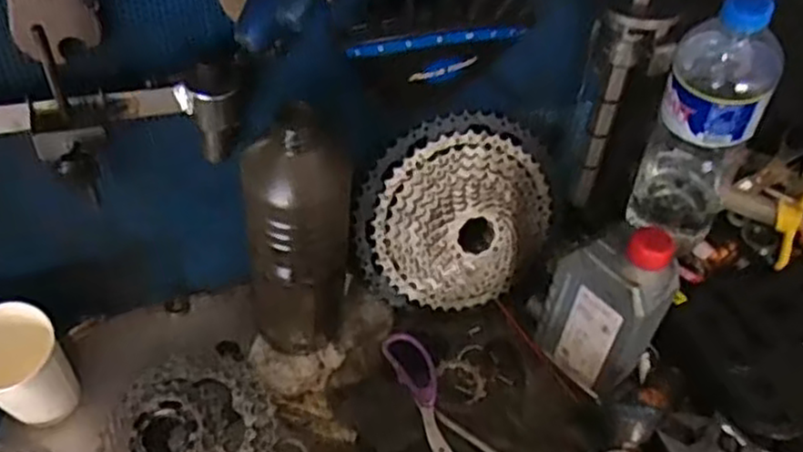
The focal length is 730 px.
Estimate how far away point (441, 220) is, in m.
0.617
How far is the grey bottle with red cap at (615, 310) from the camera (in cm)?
58.6
